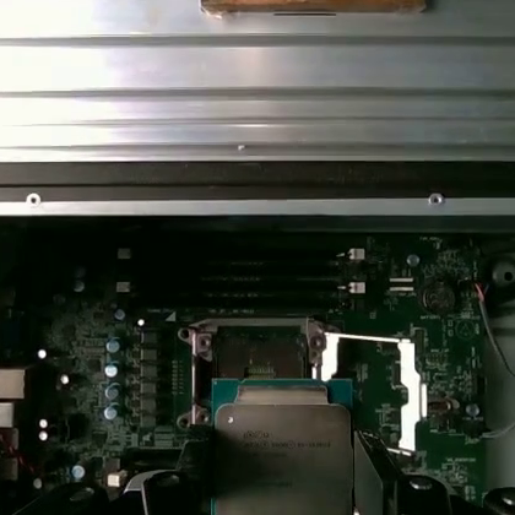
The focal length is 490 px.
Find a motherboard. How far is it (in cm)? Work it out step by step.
Position in the image: (126, 323)
Edges: (1, 354), (482, 369)
Size in pixels = sqrt((482 - 1)**2 + (369 - 354)**2) = 481 px
Real size ~ 30.3 cm
Distance = focal length * real size / size in pixels = 490 * 30.3 / 481 = 30.9 cm
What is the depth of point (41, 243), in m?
0.314
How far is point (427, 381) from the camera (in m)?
0.305
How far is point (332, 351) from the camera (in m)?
0.298
